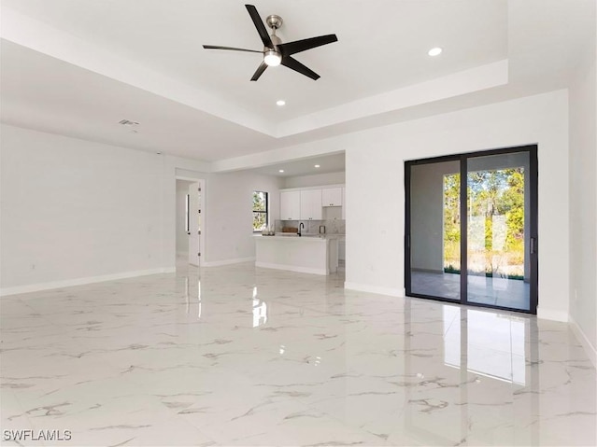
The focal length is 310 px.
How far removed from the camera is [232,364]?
2.66 meters

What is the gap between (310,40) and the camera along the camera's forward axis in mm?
2684

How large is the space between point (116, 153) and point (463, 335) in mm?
7082

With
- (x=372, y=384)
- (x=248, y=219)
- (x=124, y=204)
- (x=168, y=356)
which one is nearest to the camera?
(x=372, y=384)

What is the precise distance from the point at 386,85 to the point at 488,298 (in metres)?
3.36

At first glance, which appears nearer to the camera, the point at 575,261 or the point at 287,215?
the point at 575,261

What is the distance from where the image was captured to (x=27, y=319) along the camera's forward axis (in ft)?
12.7

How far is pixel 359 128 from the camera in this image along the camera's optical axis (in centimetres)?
529

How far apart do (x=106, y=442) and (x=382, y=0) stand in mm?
3650

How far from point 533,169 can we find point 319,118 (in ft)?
10.3

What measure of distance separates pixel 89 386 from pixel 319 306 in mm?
2916

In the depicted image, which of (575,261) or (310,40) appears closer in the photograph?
(310,40)

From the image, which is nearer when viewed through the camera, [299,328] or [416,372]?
[416,372]

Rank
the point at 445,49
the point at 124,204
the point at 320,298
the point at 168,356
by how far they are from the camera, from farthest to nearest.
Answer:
the point at 124,204 → the point at 320,298 → the point at 445,49 → the point at 168,356

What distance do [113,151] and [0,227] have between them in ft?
7.82

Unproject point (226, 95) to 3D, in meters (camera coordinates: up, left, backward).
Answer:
(1.88, 1.05, -4.58)

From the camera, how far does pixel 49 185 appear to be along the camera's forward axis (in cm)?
569

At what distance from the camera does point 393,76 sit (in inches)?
154

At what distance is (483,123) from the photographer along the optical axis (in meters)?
4.30

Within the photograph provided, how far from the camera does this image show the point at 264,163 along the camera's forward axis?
7144 mm

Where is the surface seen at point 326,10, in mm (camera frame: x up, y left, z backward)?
(1869, -247, -2745)

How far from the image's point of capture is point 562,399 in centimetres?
212

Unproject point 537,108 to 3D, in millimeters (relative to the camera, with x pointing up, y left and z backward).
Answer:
(1439, -2997, -3920)
